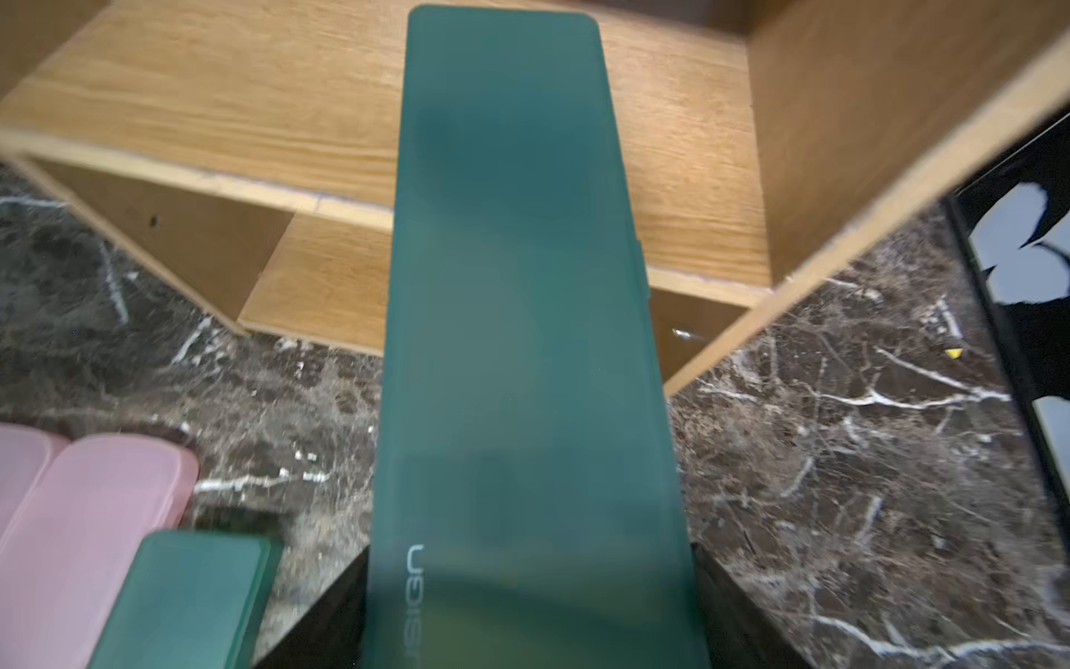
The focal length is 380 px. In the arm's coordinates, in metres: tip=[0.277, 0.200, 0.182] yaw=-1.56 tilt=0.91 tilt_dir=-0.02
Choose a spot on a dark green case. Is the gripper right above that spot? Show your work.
Dark green case: pixel (521, 290)
Spot straight below the gripper: (520, 542)
Error right in the image ~ -0.004 m
Error up in the image ~ 0.059 m
Image right, in the arm's axes = (cos(yaw), sin(yaw)) = (cos(-1.56), sin(-1.56)) = (0.011, -1.000)
Image up, in the arm's axes = (-sin(yaw), cos(yaw)) = (1.000, 0.011)
Move = error right * image right + error up * image up = -0.004 * (0.011, -1.000) + 0.059 * (1.000, 0.011) = (0.059, 0.005) m
New position = tip + move = (0.277, 0.200) + (0.059, 0.005) = (0.336, 0.205) m
Distance to move = sqrt(0.059**2 + 0.005**2) = 0.059 m
Lined up (within 0.02 m)? 0.059 >= 0.02, so no
